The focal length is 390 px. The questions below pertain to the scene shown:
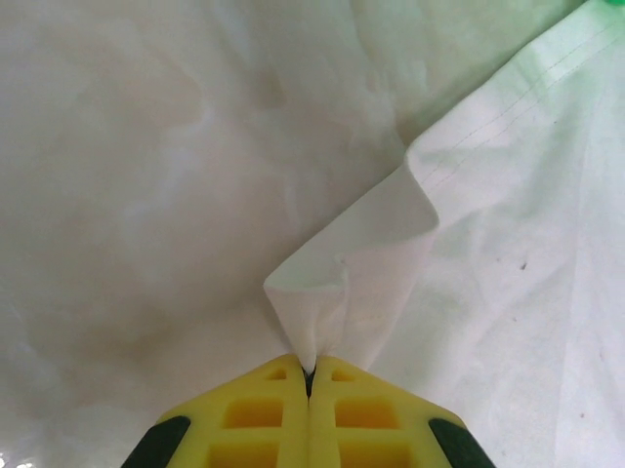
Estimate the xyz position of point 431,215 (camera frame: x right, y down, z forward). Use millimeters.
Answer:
(47, -8, 144)

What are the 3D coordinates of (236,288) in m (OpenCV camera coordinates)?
(-0.020, 0.015, 0.111)

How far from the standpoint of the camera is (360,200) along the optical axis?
0.13 m

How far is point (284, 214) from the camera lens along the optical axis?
0.383 ft

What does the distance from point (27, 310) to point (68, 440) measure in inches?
1.33

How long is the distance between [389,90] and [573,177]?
11.2 cm

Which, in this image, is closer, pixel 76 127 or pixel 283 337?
pixel 76 127

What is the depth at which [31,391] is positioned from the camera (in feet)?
0.30

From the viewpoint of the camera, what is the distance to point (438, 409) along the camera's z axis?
0.222 feet

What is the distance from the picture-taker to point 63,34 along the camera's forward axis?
92 mm

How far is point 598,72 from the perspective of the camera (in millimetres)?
184

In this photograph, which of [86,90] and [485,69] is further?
[485,69]

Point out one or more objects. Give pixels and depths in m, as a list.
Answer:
- white t-shirt [341,287]: 0.123 m

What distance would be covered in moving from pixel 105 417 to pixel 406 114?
0.427ft

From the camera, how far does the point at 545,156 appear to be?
173 millimetres

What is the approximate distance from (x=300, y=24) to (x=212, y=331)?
0.10m

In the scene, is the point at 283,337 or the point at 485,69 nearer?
the point at 283,337

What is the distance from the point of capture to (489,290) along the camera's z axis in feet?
0.53
